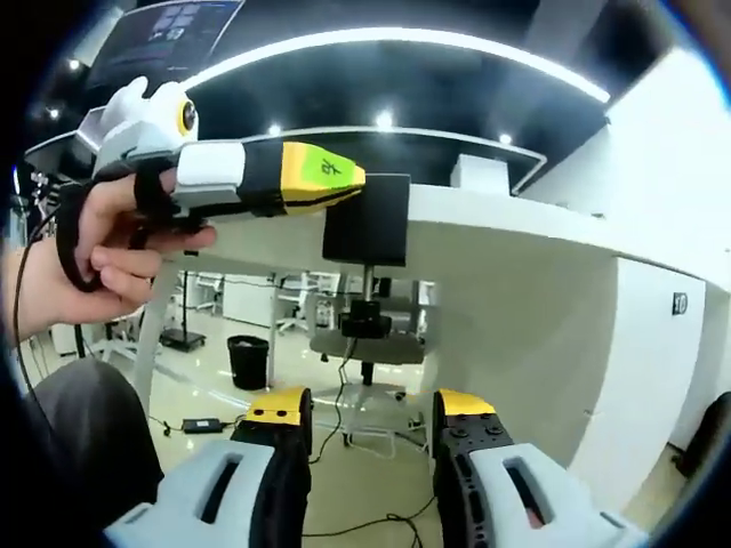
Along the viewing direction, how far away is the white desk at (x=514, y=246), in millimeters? approx. 170 millimetres
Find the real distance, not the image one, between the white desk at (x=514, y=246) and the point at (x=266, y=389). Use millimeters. approx. 1443 millimetres
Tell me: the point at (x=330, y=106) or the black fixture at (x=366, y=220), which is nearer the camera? the black fixture at (x=366, y=220)
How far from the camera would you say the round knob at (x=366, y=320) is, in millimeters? approx. 151 millimetres
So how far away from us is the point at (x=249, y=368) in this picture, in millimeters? approx. 1120 millimetres
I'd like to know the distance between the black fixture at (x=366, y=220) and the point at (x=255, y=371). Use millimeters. approx. 1333 millimetres
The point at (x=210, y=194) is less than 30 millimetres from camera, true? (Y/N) N
